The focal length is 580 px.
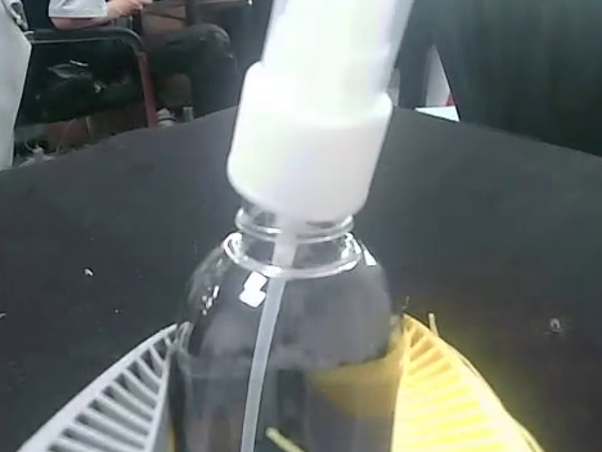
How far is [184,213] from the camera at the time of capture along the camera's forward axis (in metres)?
0.358

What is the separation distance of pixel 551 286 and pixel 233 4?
1.670 meters

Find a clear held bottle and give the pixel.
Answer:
[269, 299]

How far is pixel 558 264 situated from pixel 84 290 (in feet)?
0.807

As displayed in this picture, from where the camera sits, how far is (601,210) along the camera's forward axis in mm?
376

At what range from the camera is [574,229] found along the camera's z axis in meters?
0.353

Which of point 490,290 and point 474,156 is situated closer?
point 490,290

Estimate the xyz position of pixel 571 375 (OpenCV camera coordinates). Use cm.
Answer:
(11.0, 6.1, 24.3)

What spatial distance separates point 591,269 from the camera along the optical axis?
315mm

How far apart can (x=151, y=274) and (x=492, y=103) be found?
0.531 meters

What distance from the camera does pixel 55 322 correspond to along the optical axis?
0.845 feet

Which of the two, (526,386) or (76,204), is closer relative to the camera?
(526,386)

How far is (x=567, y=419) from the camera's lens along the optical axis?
221mm

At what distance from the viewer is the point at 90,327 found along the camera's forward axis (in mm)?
256

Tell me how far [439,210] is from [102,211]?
21.0cm

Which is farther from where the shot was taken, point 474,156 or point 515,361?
point 474,156

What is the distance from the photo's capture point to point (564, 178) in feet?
1.364

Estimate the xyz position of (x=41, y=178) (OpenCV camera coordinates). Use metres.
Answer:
(-0.178, -0.033, 0.396)
